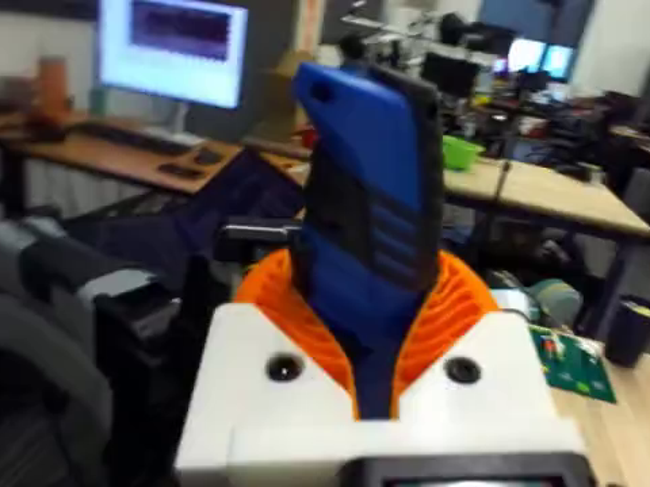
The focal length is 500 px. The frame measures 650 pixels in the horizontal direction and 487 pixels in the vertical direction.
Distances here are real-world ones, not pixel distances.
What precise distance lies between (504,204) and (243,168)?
1.378 m

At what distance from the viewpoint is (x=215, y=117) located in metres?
2.238

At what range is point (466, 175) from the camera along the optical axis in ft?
7.572

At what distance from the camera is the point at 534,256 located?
250.8cm

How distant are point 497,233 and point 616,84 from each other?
3.630m

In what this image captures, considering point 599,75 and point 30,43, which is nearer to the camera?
point 30,43

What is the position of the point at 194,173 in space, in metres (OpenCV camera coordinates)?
(-0.432, -0.233, 1.682)

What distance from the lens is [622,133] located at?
190.67 inches

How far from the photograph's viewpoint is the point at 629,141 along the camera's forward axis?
4693 millimetres

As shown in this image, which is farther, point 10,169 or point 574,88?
point 574,88

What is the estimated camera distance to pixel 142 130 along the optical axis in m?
2.061

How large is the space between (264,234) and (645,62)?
19.719 ft

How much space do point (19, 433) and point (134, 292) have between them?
5.045 feet

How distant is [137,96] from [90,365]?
218.3 cm

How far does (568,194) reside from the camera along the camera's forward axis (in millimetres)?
2276

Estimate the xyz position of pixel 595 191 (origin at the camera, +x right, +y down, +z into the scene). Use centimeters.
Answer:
(136.2, -26.4, 240.0)

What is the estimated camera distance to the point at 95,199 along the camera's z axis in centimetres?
277.8

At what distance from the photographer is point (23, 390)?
178.0cm

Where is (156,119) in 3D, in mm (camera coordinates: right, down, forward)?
(-803, -596, 2433)

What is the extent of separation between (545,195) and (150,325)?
7.054 feet

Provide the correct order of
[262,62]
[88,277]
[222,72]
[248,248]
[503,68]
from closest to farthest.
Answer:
1. [248,248]
2. [88,277]
3. [222,72]
4. [262,62]
5. [503,68]

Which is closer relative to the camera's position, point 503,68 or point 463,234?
point 463,234

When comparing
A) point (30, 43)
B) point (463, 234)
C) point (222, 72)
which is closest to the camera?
point (222, 72)
